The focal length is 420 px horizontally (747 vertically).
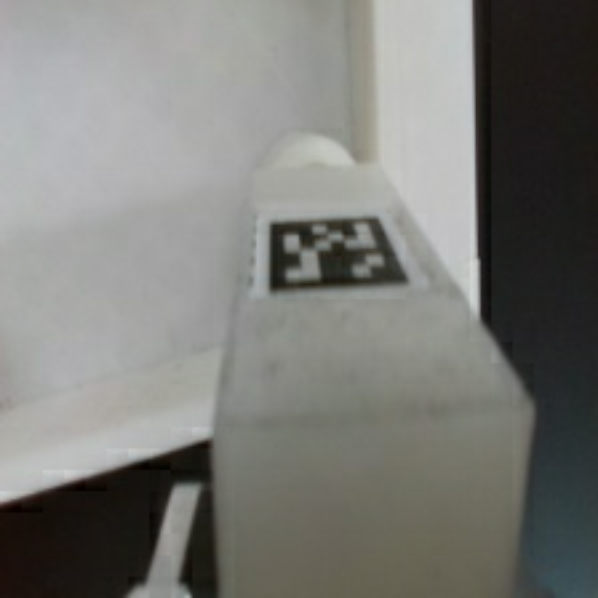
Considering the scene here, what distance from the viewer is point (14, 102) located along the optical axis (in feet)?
0.398

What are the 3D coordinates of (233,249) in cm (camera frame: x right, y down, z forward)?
(-2.3, -0.8, 13.6)

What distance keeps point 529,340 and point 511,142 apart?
0.043m

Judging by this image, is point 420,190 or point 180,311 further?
point 180,311

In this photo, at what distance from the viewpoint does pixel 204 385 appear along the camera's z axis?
0.121m

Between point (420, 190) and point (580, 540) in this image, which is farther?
point (580, 540)

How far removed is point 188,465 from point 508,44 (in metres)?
0.135

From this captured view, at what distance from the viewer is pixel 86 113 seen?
0.409ft

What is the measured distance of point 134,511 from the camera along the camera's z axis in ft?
0.474

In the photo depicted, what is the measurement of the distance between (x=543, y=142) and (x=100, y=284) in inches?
5.96

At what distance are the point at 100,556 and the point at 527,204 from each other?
0.540 feet

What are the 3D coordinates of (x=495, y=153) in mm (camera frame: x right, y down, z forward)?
(67, -27, 147)

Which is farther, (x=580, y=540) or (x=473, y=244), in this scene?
(x=580, y=540)

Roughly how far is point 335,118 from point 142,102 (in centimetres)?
5.9

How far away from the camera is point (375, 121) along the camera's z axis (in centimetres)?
11.3

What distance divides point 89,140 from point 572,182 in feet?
0.536

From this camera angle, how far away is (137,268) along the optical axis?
132mm

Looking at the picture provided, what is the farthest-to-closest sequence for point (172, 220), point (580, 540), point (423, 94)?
point (580, 540) → point (172, 220) → point (423, 94)

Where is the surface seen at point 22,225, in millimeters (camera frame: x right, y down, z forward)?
(-84, -12, 126)

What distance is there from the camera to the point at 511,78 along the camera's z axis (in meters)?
0.144

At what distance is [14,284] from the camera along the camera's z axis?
0.419 feet

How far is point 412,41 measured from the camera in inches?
4.32

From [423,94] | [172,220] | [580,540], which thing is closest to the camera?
[423,94]
